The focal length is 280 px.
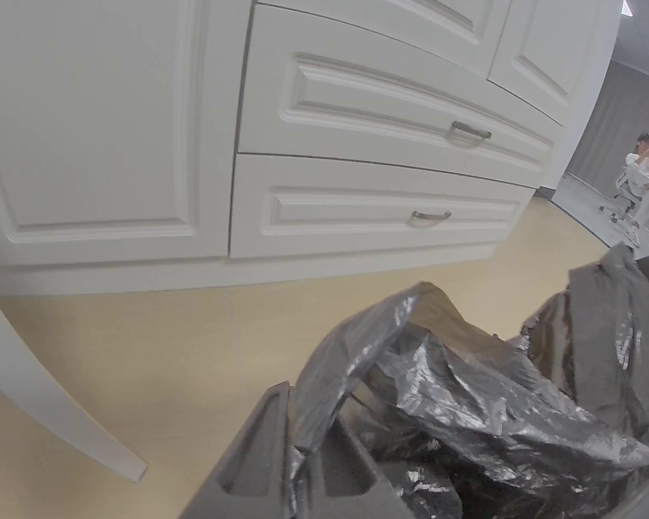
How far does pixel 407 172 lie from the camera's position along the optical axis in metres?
0.462

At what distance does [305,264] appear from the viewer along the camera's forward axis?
1.756 feet

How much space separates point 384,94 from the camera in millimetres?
351

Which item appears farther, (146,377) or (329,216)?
(329,216)

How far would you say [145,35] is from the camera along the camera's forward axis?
20.1 cm

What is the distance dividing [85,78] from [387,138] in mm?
409

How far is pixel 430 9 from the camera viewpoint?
28.7cm

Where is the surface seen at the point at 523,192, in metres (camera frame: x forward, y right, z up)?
(0.655, 0.537, 0.172)

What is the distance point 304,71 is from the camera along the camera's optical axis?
0.966 ft

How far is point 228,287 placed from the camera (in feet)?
1.641

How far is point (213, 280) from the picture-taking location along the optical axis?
0.477 meters

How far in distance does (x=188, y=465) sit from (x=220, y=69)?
0.469 meters

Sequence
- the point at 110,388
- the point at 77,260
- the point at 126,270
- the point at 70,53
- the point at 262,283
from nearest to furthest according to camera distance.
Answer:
the point at 70,53, the point at 110,388, the point at 77,260, the point at 126,270, the point at 262,283

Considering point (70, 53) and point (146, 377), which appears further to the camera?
point (146, 377)

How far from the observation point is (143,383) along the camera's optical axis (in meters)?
0.323

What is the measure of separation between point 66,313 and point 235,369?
0.310m

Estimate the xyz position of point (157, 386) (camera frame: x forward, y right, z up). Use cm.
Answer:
(32.8, -22.8, -18.1)

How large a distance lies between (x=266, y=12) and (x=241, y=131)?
0.477ft

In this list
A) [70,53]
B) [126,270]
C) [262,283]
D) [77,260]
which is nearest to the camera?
[70,53]

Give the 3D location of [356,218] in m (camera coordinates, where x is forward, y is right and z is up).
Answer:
(0.493, 0.057, 0.073)

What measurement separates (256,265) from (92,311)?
30.1 cm

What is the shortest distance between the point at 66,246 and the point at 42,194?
9.1 centimetres

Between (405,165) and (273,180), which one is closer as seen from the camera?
(273,180)
